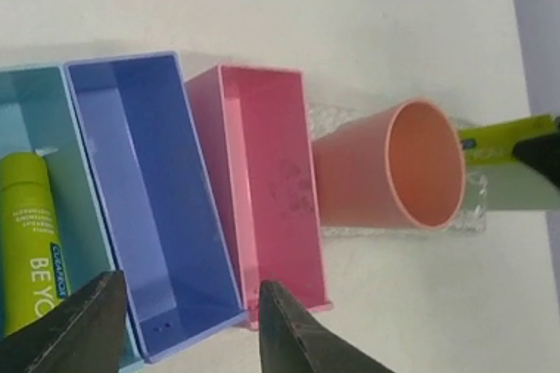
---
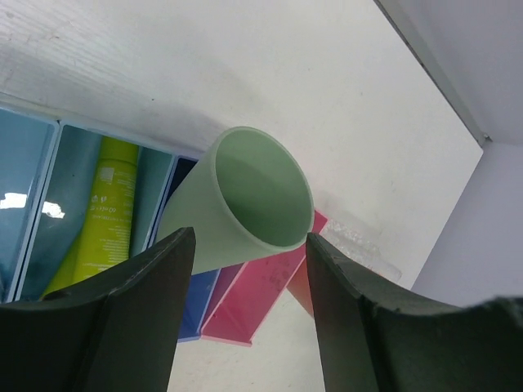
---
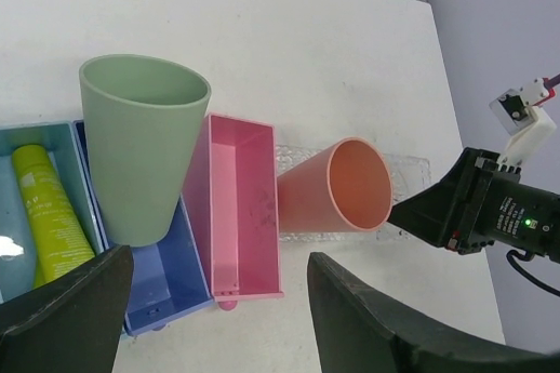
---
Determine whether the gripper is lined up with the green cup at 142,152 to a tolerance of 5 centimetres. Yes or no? No.
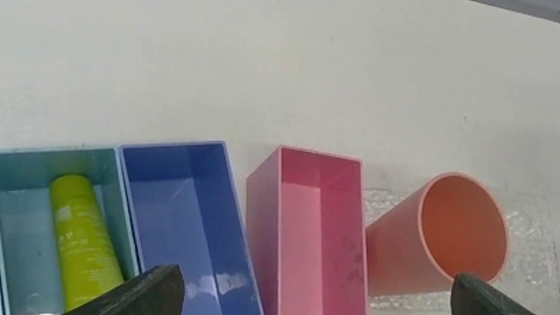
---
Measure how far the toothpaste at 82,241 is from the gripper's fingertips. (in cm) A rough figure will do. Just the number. 24
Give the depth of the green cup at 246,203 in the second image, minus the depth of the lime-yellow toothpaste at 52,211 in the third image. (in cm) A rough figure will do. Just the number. -4
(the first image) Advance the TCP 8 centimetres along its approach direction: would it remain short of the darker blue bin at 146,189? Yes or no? Yes.
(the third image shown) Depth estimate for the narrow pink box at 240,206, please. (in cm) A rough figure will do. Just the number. 45
